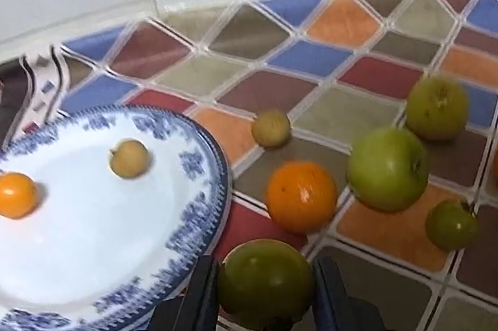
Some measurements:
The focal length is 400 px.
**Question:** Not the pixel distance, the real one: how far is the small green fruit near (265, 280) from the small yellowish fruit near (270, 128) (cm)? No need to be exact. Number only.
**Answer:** 18

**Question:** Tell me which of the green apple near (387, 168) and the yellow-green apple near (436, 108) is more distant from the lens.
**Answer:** yellow-green apple

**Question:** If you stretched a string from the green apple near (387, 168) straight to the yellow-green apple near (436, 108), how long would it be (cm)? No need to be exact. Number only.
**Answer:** 8

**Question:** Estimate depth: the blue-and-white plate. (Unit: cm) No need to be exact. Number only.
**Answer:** 23

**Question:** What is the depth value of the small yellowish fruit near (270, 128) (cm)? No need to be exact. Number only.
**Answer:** 28

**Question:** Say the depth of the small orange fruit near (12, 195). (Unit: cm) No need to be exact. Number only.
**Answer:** 23

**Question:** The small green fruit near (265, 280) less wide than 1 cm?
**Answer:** No.

